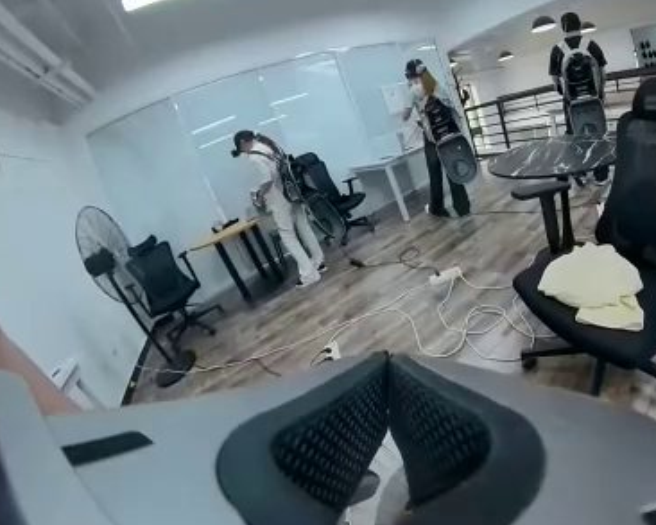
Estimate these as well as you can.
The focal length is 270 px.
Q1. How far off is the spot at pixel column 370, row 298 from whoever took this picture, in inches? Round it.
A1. 87

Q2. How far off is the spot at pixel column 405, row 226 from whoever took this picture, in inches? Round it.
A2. 129

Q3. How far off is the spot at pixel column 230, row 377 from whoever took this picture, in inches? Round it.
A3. 84

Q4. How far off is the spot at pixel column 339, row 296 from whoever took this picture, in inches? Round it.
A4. 97

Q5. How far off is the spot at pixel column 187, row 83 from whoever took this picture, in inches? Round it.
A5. 126

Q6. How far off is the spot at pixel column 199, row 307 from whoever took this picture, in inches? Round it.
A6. 147

